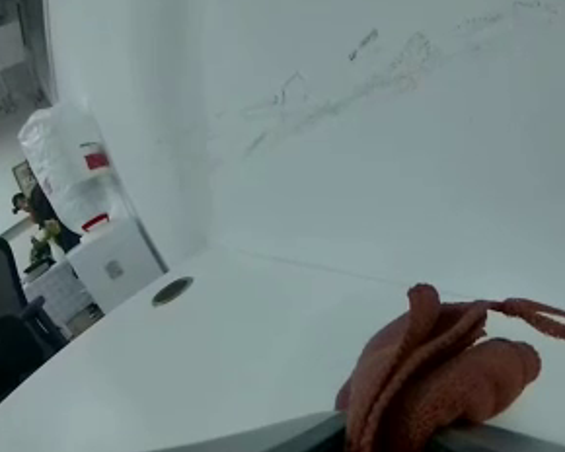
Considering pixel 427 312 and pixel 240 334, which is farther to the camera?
pixel 240 334

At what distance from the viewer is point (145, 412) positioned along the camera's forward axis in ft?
0.727

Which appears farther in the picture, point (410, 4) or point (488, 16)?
point (410, 4)

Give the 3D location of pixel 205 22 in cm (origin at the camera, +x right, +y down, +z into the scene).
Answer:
(-8.6, -19.7, 28.1)

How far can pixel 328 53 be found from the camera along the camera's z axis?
0.605 ft

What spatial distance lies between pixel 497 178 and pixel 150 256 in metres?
1.276

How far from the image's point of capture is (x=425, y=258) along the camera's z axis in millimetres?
189

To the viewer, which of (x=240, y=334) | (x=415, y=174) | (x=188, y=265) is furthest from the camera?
(x=188, y=265)

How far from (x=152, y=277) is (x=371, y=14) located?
126.4 cm

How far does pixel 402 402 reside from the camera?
0.072m

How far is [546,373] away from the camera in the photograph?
9.1 centimetres

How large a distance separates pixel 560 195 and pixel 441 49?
96mm

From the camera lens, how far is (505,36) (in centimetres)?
9.7

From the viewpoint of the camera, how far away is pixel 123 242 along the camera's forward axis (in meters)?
1.158

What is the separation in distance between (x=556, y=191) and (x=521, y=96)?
0.165 ft

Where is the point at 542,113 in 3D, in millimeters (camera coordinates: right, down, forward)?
(110, -57, 96)

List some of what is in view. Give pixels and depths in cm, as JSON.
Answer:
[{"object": "red cloth", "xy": [433, 365], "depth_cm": 7.9}]

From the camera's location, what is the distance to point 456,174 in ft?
0.478
